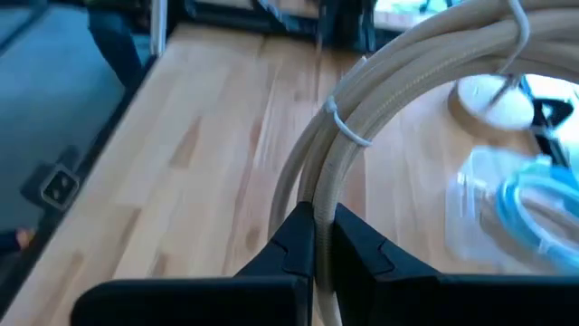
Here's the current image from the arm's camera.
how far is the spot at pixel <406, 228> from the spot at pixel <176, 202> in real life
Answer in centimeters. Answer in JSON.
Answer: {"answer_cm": 32.8}
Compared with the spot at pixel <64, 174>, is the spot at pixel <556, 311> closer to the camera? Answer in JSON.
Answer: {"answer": true}
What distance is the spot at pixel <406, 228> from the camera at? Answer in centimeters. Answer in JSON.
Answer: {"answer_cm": 42.0}
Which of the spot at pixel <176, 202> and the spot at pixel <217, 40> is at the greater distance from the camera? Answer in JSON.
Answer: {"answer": "spot at pixel <217, 40>"}
